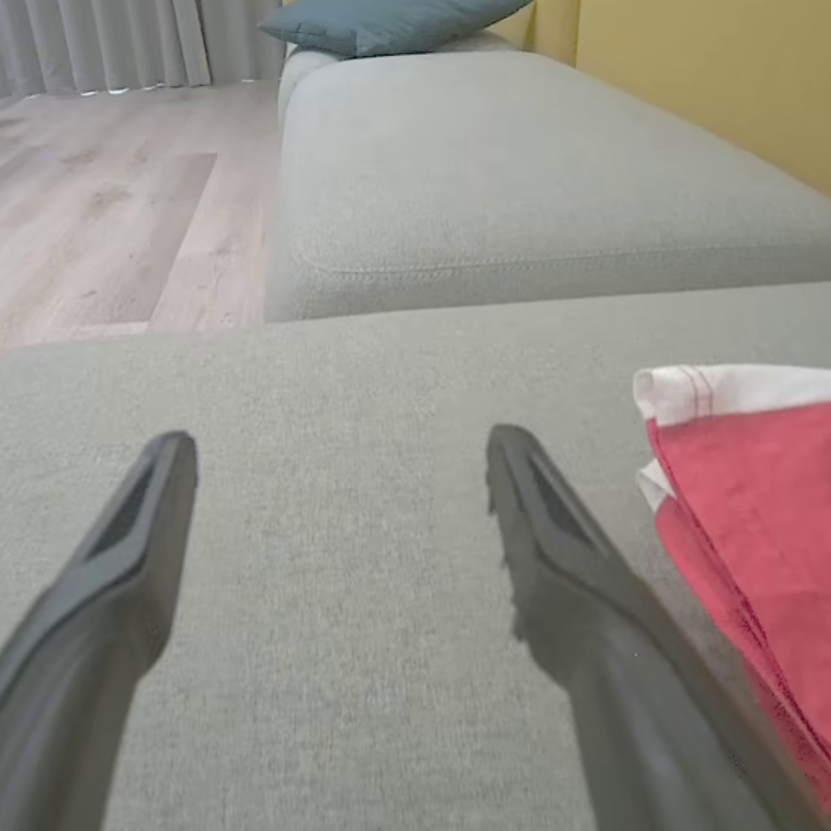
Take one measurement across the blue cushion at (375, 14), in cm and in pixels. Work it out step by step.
Actual span ≈ 65.3 cm
Opposite edges: (260, 24), (531, 2)
Apparent span = √((531 - 260)² + (24 - 2)²) = 272 px
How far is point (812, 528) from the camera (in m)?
0.201
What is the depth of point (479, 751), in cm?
21.6
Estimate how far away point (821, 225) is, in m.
0.662
